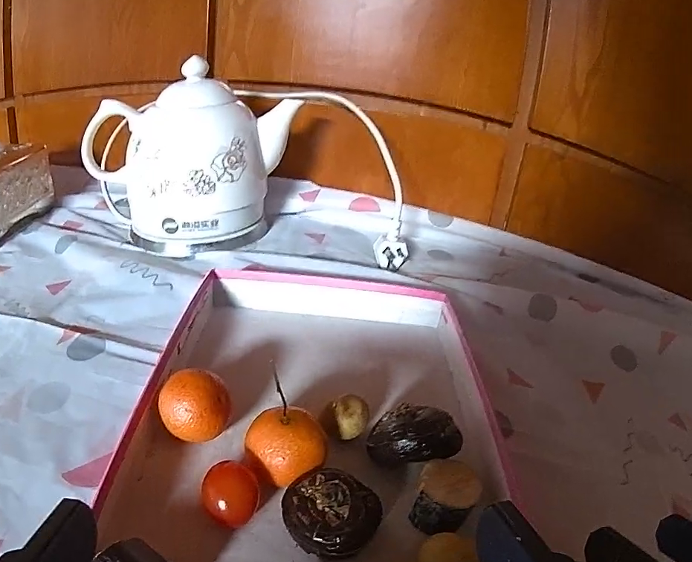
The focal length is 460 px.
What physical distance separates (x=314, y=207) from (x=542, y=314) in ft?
0.938

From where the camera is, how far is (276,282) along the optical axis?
0.353m

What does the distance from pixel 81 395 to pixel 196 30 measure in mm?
489

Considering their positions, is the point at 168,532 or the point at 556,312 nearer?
the point at 168,532

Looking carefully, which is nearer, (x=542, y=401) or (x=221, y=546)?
(x=221, y=546)

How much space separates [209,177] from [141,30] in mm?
312

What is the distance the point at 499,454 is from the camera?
0.713 feet

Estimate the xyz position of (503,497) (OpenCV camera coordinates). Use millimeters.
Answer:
(82, 103, 200)

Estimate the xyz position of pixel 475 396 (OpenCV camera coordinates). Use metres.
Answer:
(0.081, 0.068, 0.267)

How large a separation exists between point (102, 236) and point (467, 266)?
1.332 feet

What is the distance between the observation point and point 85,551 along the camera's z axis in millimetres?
76

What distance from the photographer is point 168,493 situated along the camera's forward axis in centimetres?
19.3

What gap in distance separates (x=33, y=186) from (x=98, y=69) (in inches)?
8.00

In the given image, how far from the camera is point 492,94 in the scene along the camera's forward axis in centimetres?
50.2

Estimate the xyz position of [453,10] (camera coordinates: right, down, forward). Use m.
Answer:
(0.135, -0.324, 0.464)

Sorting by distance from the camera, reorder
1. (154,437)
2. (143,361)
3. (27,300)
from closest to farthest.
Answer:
(154,437) → (143,361) → (27,300)

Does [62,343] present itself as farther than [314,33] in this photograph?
No

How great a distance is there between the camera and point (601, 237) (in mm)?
544

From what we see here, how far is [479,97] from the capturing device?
50.6 cm

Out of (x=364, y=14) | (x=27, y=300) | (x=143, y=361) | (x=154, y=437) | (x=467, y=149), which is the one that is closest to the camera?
(x=154, y=437)

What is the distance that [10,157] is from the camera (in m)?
0.450

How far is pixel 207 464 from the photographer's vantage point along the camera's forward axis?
0.215 metres

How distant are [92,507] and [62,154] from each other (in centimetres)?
66.5
